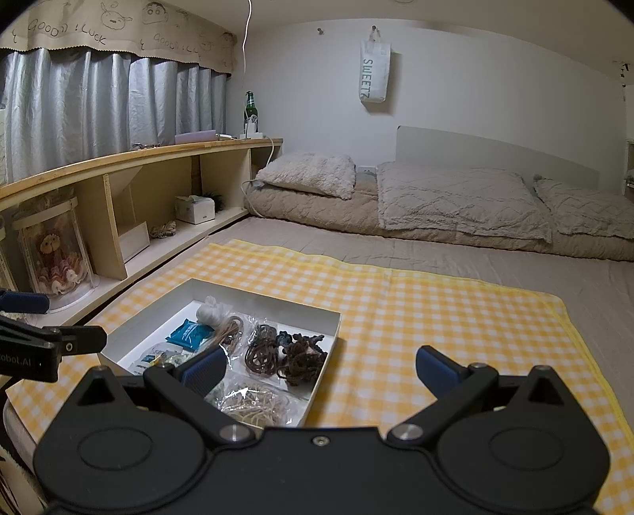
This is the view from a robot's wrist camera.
The spot at (554,391) appears at a camera distance of 6 centimetres.
In this photo, of the spot at (205,176) and the spot at (193,145), the more distant one is the spot at (205,176).
The actual distance between the spot at (478,116) and the spot at (193,145) is close to 119 centimetres.
Measured point to point, the spot at (205,176) and the spot at (554,391) are 130 centimetres apart.
From where the picture was taken, the spot at (478,116) is about 108 centimetres away.
